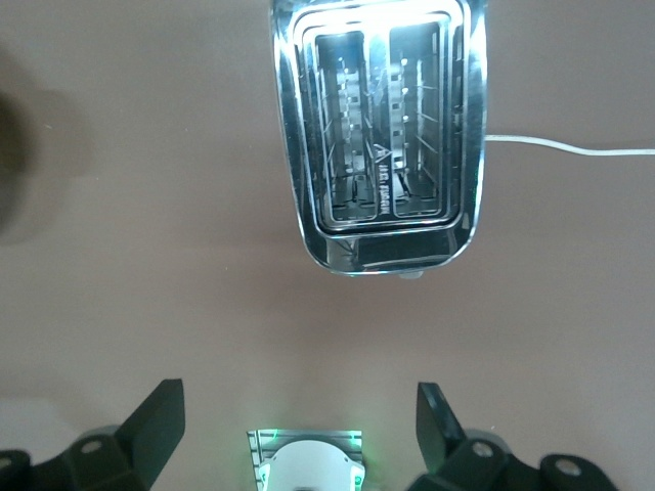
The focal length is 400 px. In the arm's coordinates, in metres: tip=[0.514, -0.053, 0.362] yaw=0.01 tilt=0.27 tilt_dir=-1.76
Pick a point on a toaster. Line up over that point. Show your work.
Toaster: pixel (373, 132)
Spot straight below the gripper: (326, 237)
Gap right in the image ≈ 0.036 m
Gap up in the image ≈ 0.085 m
Image right, in the arm's axes = (cos(yaw), sin(yaw)) = (cos(0.01), sin(0.01)) = (1.000, 0.010)
Image up, in the arm's axes = (-sin(yaw), cos(yaw)) = (-0.010, 1.000)
Move = gap right * image right + gap up * image up = 0.036 * (1.000, 0.010) + 0.085 * (-0.010, 1.000) = (0.035, 0.085) m
Target = tip + move = (0.514, -0.053) + (0.035, 0.085) = (0.549, 0.032) m
Distance to move = sqrt(0.035^2 + 0.085^2) = 0.092 m
Lined up before moving (within 0.02 m)? 0.092 >= 0.02, so no
